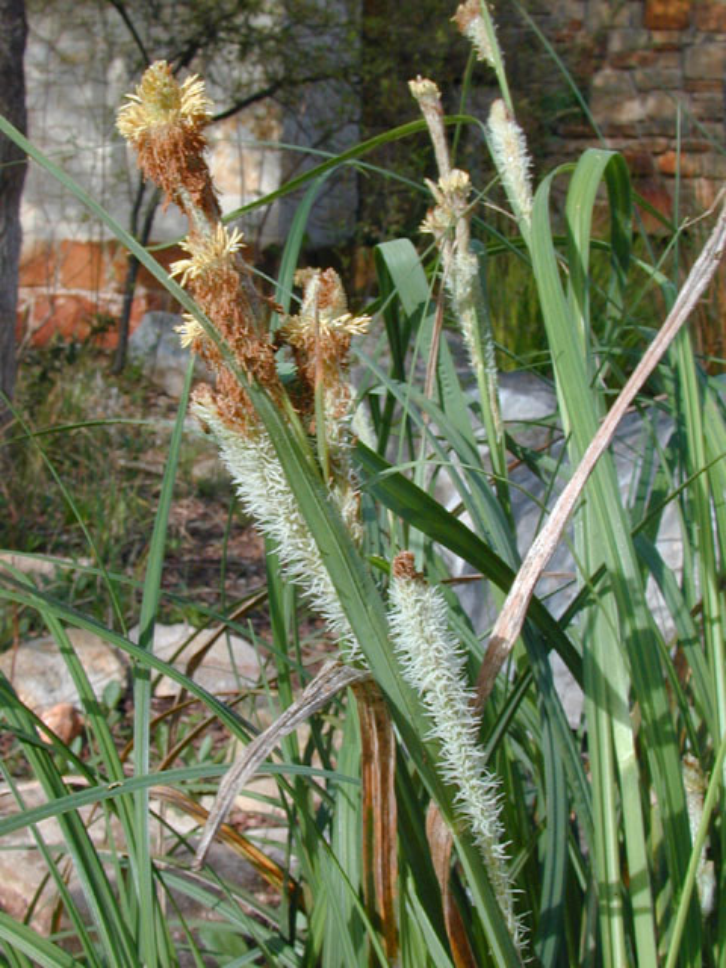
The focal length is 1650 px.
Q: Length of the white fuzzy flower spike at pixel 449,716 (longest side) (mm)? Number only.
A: 111
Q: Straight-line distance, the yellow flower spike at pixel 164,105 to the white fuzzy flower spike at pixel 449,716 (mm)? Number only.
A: 176
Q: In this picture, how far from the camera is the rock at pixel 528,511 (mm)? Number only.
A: 1514
